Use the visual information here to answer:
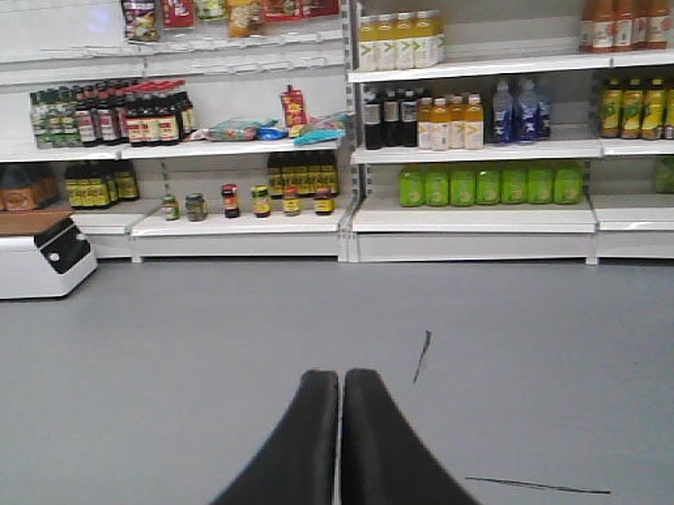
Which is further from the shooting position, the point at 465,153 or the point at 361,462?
the point at 465,153

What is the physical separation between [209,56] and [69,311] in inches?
44.76

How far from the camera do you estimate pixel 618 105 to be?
2305mm

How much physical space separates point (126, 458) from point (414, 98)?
64.13 inches

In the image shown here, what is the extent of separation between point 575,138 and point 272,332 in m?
1.34

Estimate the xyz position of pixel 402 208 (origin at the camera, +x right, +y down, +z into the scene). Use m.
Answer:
(0.269, -0.182, 2.645)

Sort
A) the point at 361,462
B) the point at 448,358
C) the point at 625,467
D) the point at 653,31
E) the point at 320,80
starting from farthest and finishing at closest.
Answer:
the point at 320,80
the point at 653,31
the point at 448,358
the point at 625,467
the point at 361,462

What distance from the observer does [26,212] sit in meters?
2.73

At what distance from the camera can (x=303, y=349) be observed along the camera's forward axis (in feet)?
6.21

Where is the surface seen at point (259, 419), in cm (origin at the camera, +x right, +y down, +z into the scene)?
(-19.1, 41.0, 158.1)

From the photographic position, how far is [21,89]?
9.252 feet

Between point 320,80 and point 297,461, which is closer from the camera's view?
point 297,461

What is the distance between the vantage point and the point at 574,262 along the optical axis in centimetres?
238.8

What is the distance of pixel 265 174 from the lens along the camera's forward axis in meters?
2.69

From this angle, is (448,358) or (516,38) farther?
(516,38)

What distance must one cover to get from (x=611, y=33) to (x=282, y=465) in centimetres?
245.7

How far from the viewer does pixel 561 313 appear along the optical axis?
2.05 metres

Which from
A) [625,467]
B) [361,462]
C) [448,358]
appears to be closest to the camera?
[361,462]

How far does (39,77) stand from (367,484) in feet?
10.18

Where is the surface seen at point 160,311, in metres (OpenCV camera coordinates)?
(-0.606, 0.202, 2.216)

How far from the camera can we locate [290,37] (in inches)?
99.06

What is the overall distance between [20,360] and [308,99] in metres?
1.51

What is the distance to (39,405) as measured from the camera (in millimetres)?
1762
